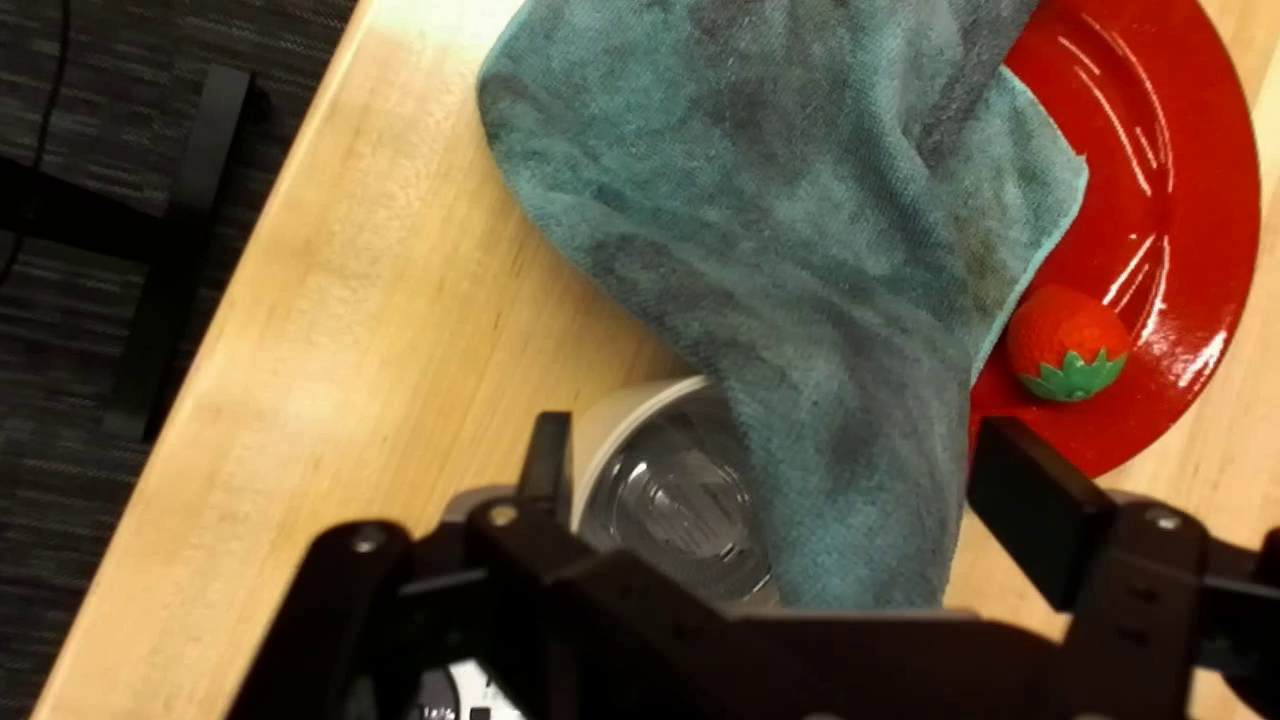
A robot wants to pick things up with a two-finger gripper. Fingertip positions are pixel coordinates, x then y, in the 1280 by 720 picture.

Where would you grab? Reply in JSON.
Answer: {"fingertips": [[1040, 263], [1060, 426]]}

